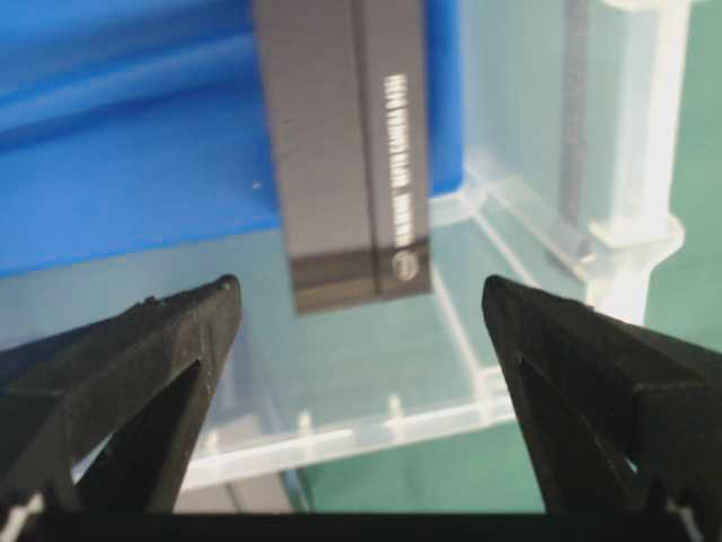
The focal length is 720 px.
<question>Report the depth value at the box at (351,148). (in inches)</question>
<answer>About 9.3 inches</answer>
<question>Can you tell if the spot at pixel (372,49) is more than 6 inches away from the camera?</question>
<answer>Yep</answer>
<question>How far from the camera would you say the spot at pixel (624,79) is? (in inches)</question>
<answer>About 7.9 inches</answer>
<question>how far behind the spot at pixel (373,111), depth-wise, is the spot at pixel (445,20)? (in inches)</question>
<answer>About 2.7 inches</answer>
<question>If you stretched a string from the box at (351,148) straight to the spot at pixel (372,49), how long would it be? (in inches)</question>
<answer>About 1.3 inches</answer>
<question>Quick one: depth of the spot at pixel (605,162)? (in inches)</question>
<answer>About 8.6 inches</answer>
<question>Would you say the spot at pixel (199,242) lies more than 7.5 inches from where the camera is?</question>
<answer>Yep</answer>
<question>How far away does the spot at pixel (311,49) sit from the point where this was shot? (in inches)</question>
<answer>About 8.8 inches</answer>
